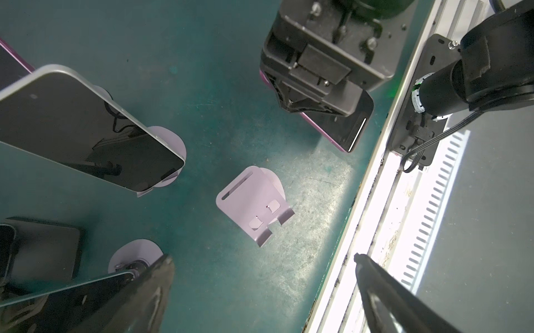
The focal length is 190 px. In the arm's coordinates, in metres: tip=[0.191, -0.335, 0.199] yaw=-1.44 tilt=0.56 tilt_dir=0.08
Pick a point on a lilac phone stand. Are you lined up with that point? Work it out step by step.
Lilac phone stand: pixel (251, 200)
Where the gripper would land: (258, 218)
Error right in the picture ≈ -0.007 m
Error up in the picture ≈ 0.020 m
Picture right, in the arm's axes = (cos(yaw), sin(yaw)) = (cos(-1.44), sin(-1.44)) = (0.130, -0.991)
Picture up, in the arm's axes = (-sin(yaw), cos(yaw)) = (0.991, 0.130)
Move = error right · picture right + error up · picture up = -0.007 · (0.130, -0.991) + 0.020 · (0.991, 0.130) = (0.019, 0.010) m
Target = tip + move = (0.191, -0.335) + (0.019, 0.010) = (0.210, -0.325) m
Distance to move = √(0.019² + 0.010²) = 0.021 m
Lined up (within 0.02 m)? 0.021 ≥ 0.02, so no
